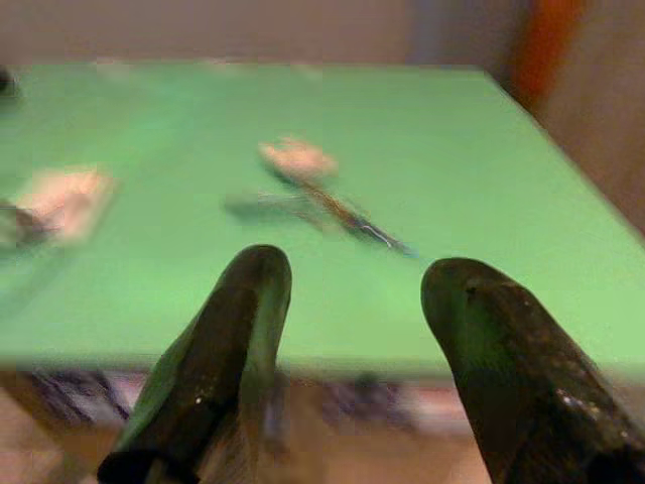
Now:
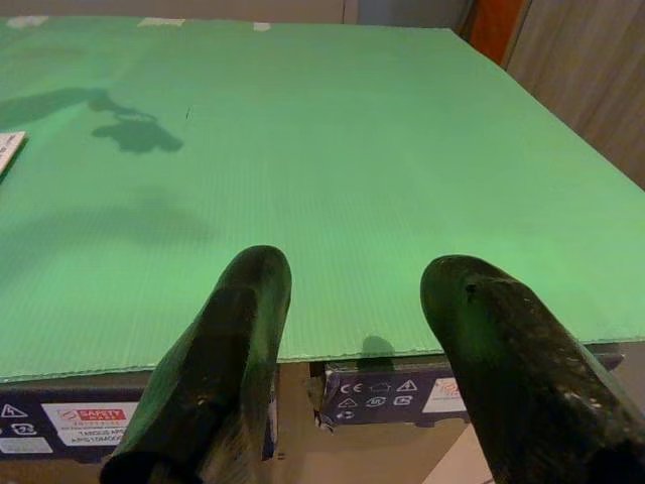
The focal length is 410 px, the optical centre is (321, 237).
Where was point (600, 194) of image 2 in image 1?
[586, 224]
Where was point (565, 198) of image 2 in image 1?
[547, 228]
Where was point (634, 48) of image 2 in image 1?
out of view
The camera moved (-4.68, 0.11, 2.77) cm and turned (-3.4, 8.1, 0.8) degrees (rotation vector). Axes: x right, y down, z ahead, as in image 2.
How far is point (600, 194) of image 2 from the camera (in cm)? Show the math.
Match in image 1: (586, 224)
Lens distortion: small
With the camera's turn undone = (586, 224) rotated by (3.4, -8.1, -0.8) degrees = (511, 198)
Shift in x = 511 − 600 = -89 px
Pixels from centre = 511 − 321 = 190 px
Depth = (focal length × move right − pixels from centre × move ahead) / shift = (410 × (-4.68) − 190 × 2.77) / (-89) = (-1918.8 − 526.3) / (-89) = -2445.1 / (-89) = 27.5 cm
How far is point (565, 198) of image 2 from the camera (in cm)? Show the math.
Match in image 1: (547, 228)
Lens distortion: small
With the camera's turn undone = (547, 228) rotated by (3.4, -8.1, -0.8) degrees = (477, 202)
Shift in x = 477 − 565 = -88 px
Pixels from centre = 477 − 321 = 156 px
Depth = (focal length × move right − pixels from centre × move ahead) / shift = (410 × (-4.68) − 156 × 2.77) / (-88) = (-1918.8 − 432.12) / (-88) = -2350.92 / (-88) = 26.7 cm
